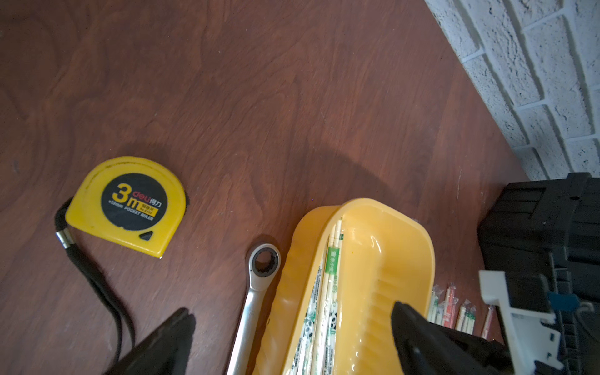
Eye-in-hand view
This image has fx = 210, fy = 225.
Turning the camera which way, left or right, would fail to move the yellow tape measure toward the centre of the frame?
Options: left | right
right
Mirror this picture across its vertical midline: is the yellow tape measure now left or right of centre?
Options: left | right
right
